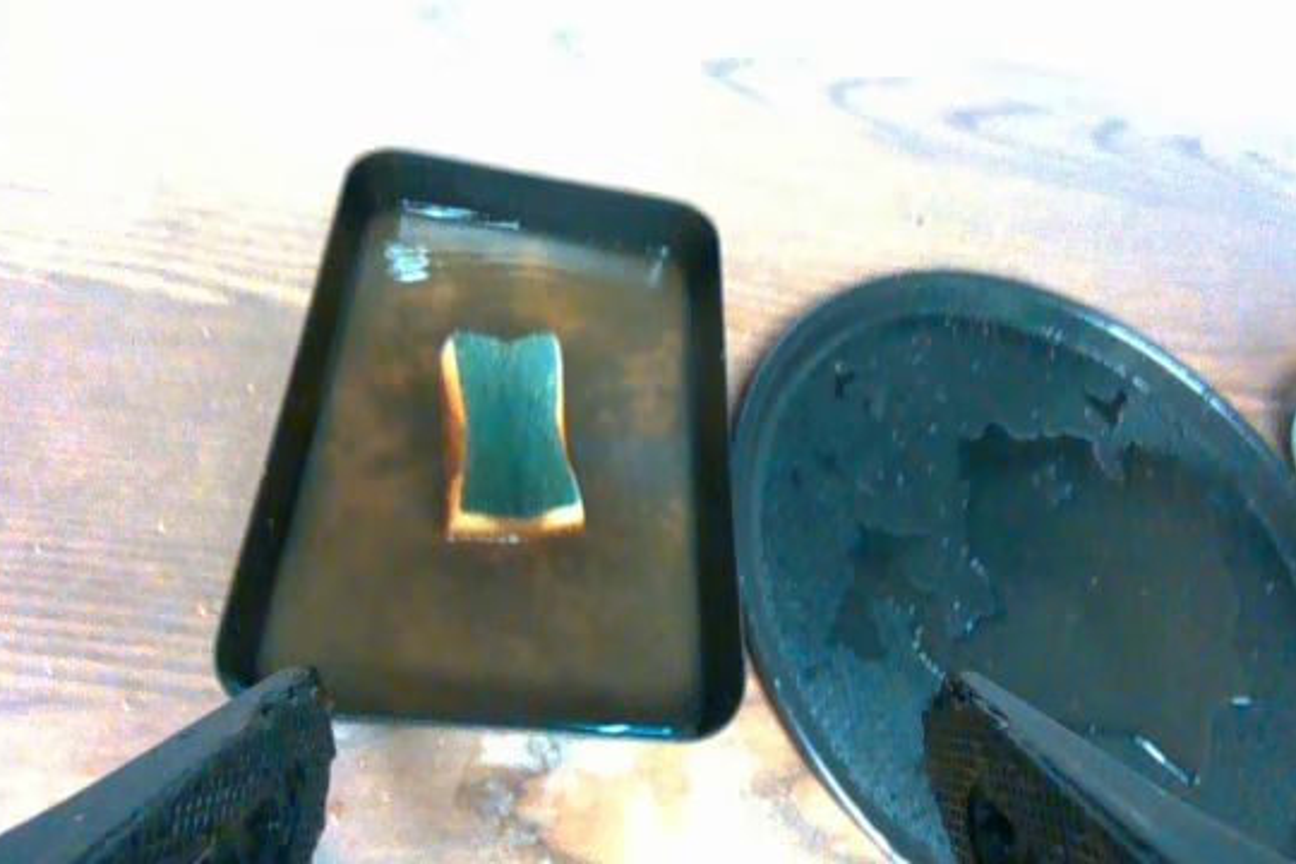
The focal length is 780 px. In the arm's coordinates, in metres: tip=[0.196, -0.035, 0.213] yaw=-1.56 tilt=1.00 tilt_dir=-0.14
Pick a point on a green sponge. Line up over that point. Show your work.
Green sponge: pixel (514, 493)
Where the gripper would land: (478, 825)
Offset right in the image ≈ -0.001 m
Offset up in the image ≈ 0.119 m
Image right, in the arm's axes = (cos(yaw), sin(yaw)) = (cos(-1.56), sin(-1.56)) = (0.011, -1.000)
Image up, in the arm's axes = (-sin(yaw), cos(yaw)) = (1.000, 0.011)
Move = offset right · image right + offset up · image up = -0.001 · (0.011, -1.000) + 0.119 · (1.000, 0.011) = (0.119, 0.002) m
Target = tip + move = (0.196, -0.035) + (0.119, 0.002) = (0.315, -0.033) m
Length of the move = √(0.119² + 0.002²) = 0.119 m
Lined up before the move (within 0.02 m)? 0.119 ≥ 0.02, so no
